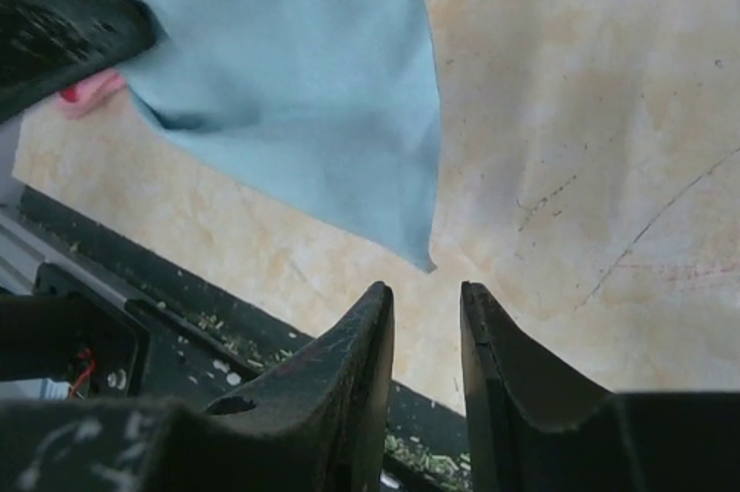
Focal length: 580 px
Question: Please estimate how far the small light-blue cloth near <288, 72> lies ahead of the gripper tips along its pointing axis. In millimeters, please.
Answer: 39 millimeters

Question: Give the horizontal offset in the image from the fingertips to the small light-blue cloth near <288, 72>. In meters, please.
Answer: Left: 0.035 meters

